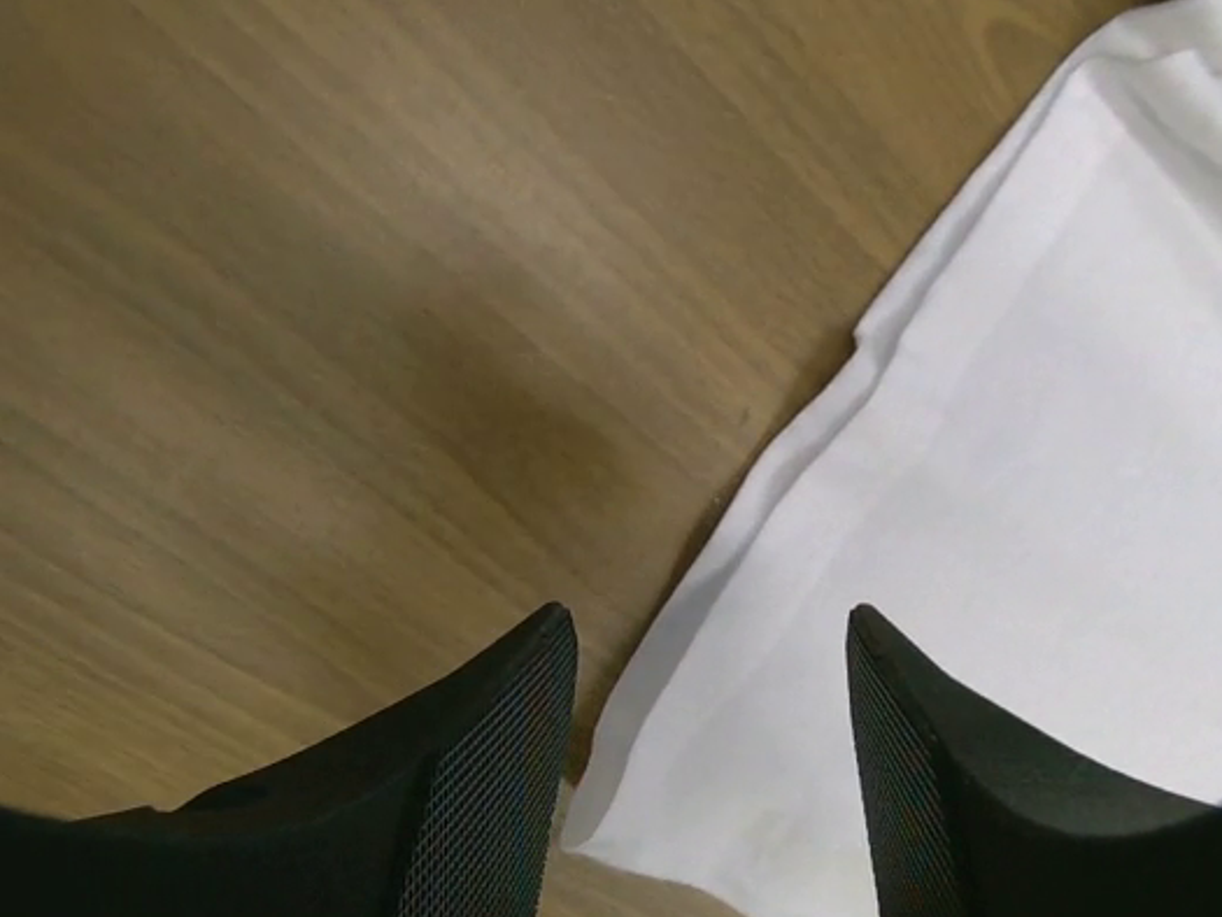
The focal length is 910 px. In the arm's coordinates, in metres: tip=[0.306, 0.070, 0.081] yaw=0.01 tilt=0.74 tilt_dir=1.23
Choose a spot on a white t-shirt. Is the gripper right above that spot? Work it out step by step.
White t-shirt: pixel (1157, 408)
Spot straight below the gripper: (629, 544)
Offset right in the image ≈ 0.141 m
Offset up in the image ≈ 0.029 m
Image right, in the arm's axes = (cos(yaw), sin(yaw)) = (cos(0.01), sin(0.01)) = (1.000, 0.010)
Image up, in the arm's axes = (-sin(yaw), cos(yaw)) = (-0.010, 1.000)
Move = offset right × image right + offset up × image up = 0.141 × (1.000, 0.010) + 0.029 × (-0.010, 1.000) = (0.141, 0.030) m
Target = tip + move = (0.306, 0.070) + (0.141, 0.030) = (0.447, 0.100) m
Length of the move = √(0.141² + 0.030²) = 0.144 m
Lined up (within 0.02 m)? 0.144 ≥ 0.02, so no
